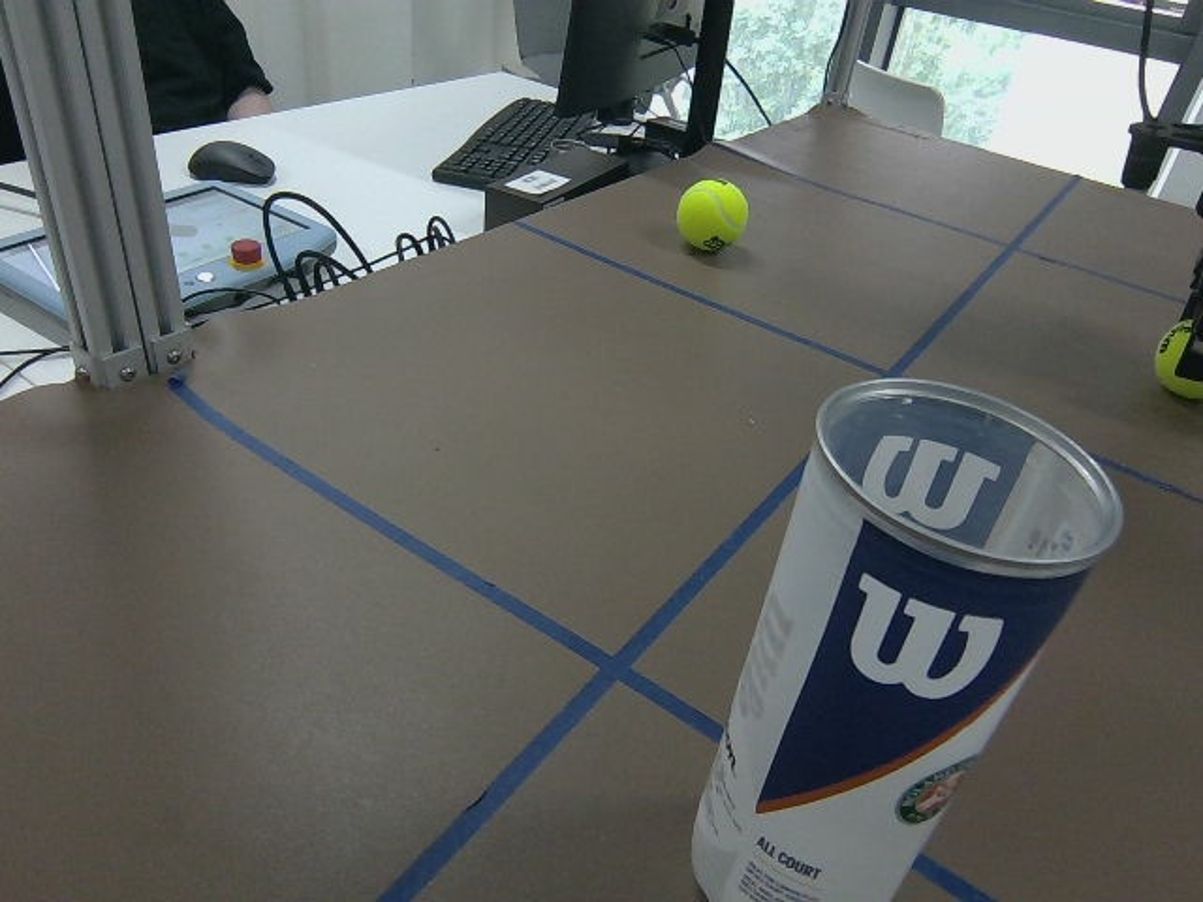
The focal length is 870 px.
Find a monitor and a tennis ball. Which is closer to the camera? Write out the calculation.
Monitor: at (624, 46), depth ~ 113.1 cm
Tennis ball: at (711, 211), depth ~ 82.6 cm
Comparison: 82.6 < 113.1
Answer: tennis ball
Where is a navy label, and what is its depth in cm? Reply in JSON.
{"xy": [929, 637], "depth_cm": 21.3}
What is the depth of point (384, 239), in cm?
103.9
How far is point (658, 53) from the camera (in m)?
1.240
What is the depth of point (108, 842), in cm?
32.8
